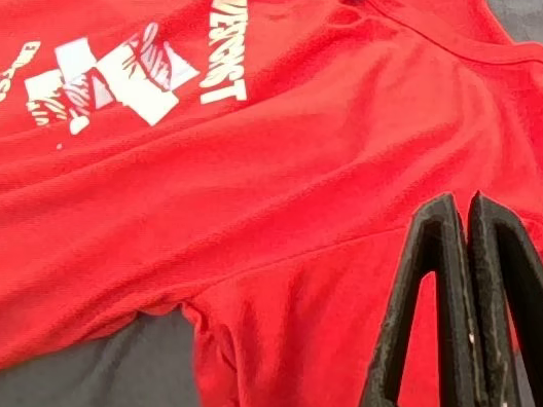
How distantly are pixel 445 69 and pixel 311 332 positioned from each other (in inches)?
5.13

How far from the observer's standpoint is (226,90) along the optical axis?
0.337m

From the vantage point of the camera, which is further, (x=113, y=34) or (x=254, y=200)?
(x=113, y=34)

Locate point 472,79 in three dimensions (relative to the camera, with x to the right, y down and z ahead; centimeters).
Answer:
(8.4, -5.3, 27.2)

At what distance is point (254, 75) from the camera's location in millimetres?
336

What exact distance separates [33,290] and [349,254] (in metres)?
0.139

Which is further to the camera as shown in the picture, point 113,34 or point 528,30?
point 113,34

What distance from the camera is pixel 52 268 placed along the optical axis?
29.8cm

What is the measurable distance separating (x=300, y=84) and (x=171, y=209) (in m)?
0.090

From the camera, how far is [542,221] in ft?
0.698

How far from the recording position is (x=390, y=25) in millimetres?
326

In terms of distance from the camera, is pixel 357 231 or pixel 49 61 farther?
pixel 49 61

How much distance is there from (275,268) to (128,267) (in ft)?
0.217

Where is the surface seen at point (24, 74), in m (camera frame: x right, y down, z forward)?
(-0.136, -0.072, 0.410)

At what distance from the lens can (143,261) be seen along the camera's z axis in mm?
279

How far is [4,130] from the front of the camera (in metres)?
0.382

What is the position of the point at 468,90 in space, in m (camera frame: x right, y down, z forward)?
(0.082, -0.048, 0.270)

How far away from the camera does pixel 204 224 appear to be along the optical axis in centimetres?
28.0

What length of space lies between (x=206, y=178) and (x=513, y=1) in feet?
0.536

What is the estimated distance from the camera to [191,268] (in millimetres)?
270

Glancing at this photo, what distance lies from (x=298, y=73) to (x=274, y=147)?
60mm
